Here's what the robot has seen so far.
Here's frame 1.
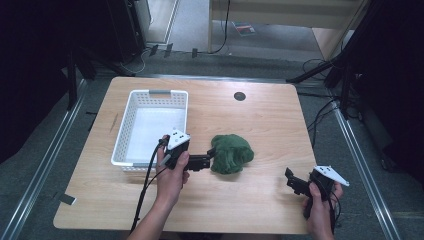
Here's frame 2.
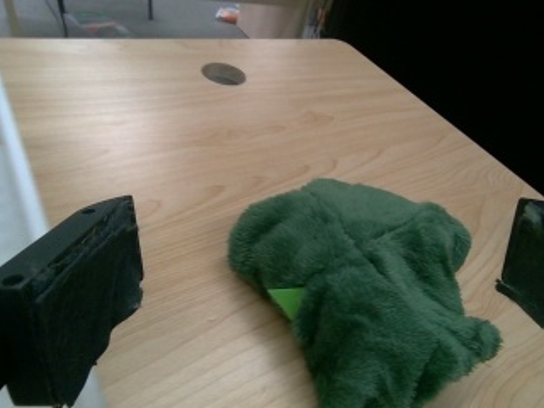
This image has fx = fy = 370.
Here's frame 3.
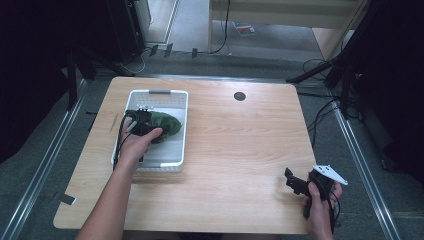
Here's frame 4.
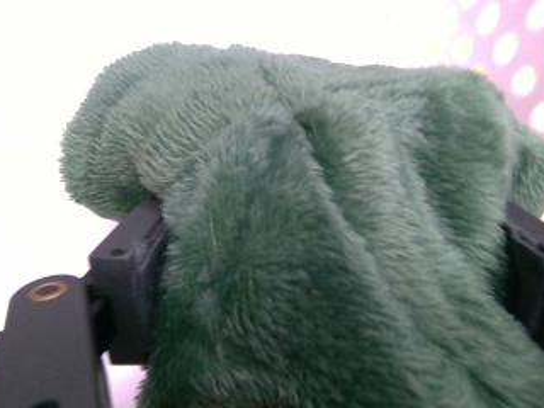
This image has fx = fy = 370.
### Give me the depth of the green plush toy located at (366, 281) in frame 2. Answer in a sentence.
The z-distance from the camera to the green plush toy located at (366, 281) in frame 2 is 18.1 cm.

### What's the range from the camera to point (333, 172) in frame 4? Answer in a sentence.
Point (333, 172) in frame 4 appears at a camera distance of 7.4 cm.

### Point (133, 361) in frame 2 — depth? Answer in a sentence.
Measured from the camera, point (133, 361) in frame 2 is 18.5 cm away.

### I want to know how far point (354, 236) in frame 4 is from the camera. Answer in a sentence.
From the look of it, point (354, 236) in frame 4 is 6.9 cm from the camera.

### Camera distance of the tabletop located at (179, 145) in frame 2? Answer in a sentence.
The estimated depth of the tabletop located at (179, 145) in frame 2 from the camera is 30.9 cm.

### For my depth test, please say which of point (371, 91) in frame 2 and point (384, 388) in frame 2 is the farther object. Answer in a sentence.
Out of point (371, 91) in frame 2 and point (384, 388) in frame 2, the one further from the camera is point (371, 91) in frame 2.

